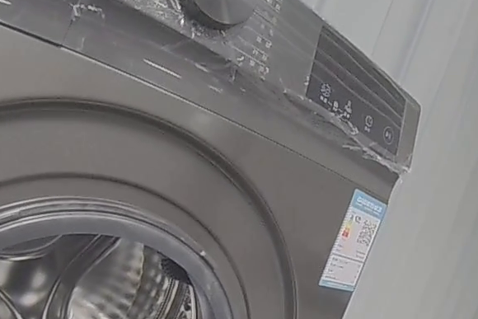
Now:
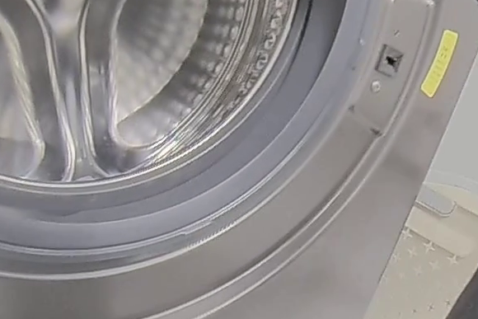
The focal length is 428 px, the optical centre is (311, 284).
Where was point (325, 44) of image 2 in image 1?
out of view
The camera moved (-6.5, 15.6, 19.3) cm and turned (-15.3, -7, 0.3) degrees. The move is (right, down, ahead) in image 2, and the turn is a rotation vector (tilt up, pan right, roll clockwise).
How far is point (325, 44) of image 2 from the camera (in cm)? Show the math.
Match in image 1: out of view, so can't triangulate
Depth by eye ≈ 26.4 cm
